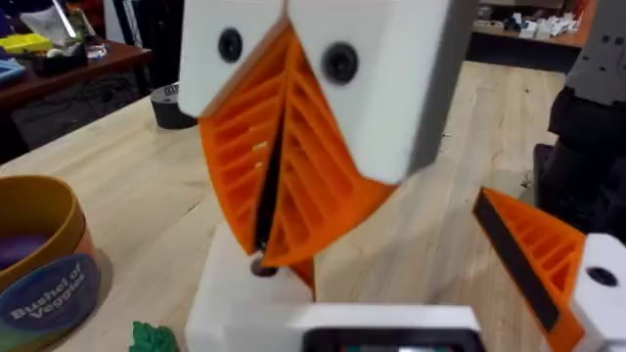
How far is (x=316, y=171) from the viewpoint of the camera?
0.132m

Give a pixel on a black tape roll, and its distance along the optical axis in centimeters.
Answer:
[171,106], 59.1 centimeters

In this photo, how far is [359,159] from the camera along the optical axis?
0.111 meters

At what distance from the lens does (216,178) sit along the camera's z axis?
6.17 inches

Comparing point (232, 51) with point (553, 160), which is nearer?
point (232, 51)

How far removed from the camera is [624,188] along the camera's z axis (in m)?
0.361

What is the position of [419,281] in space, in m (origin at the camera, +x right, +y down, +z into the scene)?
(0.107, 0.100, 0.350)

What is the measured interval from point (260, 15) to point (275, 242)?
84 millimetres

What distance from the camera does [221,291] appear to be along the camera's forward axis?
12.1 cm

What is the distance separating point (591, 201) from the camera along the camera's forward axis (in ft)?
1.332

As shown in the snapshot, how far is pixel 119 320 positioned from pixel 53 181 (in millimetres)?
141

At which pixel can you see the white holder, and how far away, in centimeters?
(230,294), 12.0 centimeters

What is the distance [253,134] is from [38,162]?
0.544 meters

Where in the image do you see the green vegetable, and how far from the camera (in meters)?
[152, 336], 0.278 meters

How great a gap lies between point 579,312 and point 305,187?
108mm

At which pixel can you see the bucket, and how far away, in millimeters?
[49,191], 336 millimeters

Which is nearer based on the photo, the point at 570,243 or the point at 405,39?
the point at 405,39

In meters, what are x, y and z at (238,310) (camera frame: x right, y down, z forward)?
(-0.021, 0.039, 0.105)

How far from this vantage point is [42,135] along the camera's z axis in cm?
257.4

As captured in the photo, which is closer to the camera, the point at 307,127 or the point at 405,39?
the point at 405,39

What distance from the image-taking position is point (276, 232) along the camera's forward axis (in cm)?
14.3
